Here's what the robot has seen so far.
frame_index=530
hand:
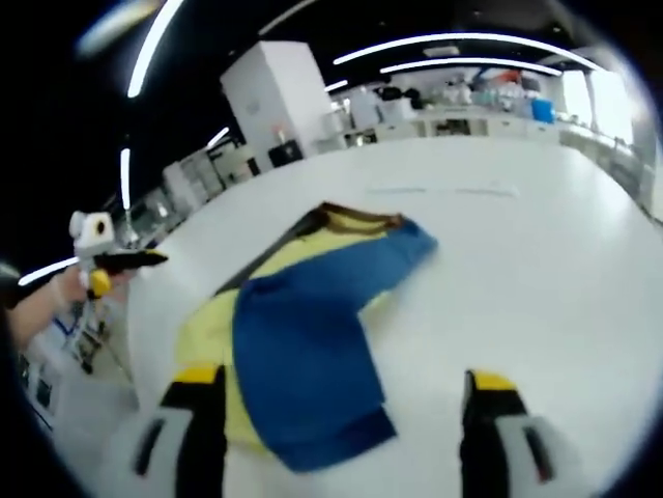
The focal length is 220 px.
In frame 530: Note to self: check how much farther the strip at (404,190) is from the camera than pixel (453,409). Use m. 0.28
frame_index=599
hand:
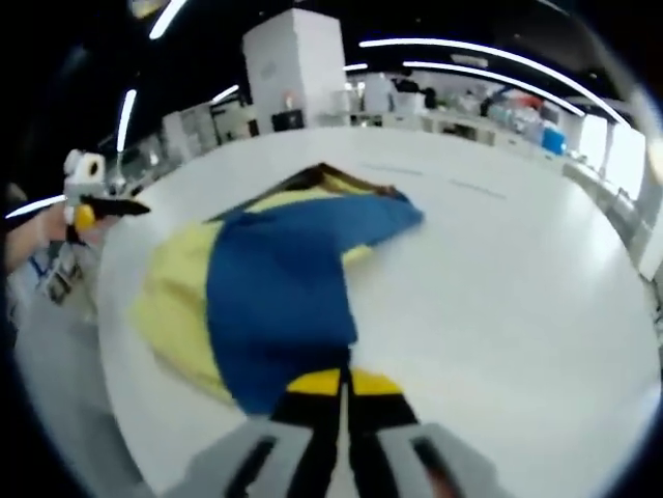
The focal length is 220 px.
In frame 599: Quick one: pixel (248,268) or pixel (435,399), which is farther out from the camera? pixel (248,268)
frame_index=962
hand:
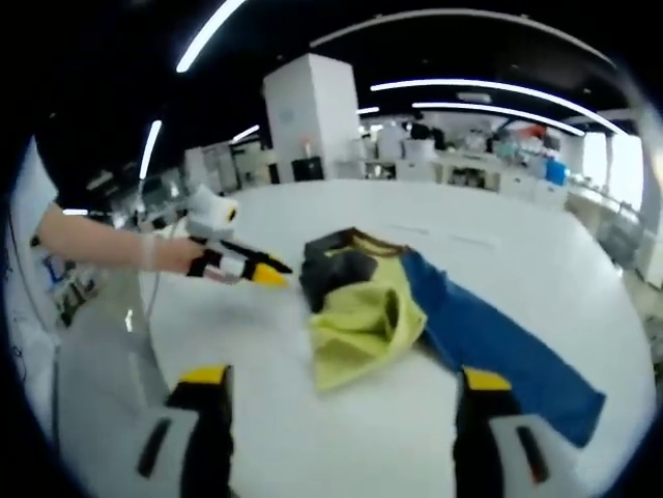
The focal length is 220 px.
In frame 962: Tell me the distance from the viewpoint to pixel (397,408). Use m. 0.18
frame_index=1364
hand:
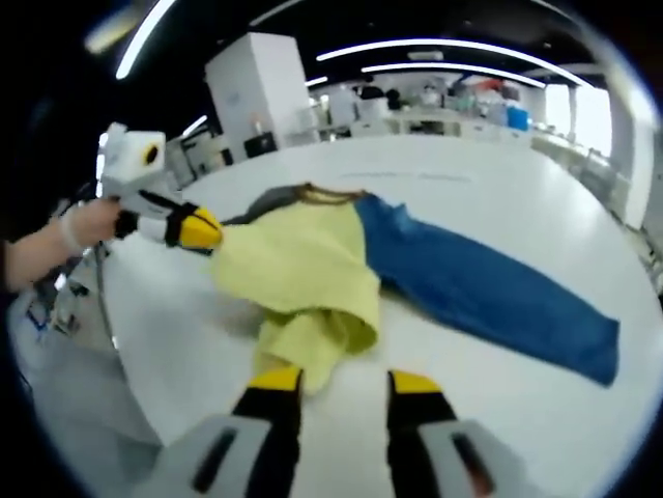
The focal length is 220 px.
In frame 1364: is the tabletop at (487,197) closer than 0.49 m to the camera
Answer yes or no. Yes.
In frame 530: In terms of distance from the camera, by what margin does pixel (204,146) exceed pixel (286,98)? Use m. 2.35
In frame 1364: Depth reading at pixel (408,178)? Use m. 0.41
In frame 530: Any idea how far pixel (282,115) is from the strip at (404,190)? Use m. 2.57
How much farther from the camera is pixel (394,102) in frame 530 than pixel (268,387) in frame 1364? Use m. 1.60
